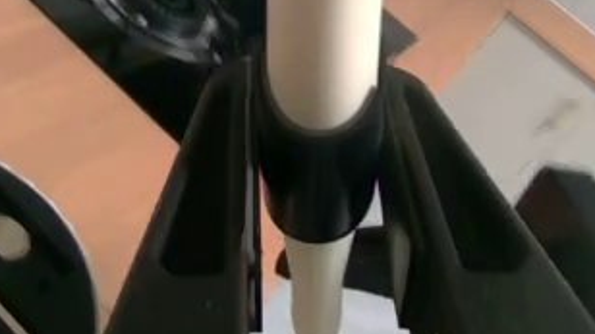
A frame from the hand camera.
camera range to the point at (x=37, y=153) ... 52.1 centimetres
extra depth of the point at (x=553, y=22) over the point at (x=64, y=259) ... 145.1 centimetres
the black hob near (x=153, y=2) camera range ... 70.2 centimetres
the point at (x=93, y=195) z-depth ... 52.7 centimetres
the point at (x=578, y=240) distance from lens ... 16.3 centimetres
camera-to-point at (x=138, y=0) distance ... 69.8 centimetres
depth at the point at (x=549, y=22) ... 167.5 centimetres
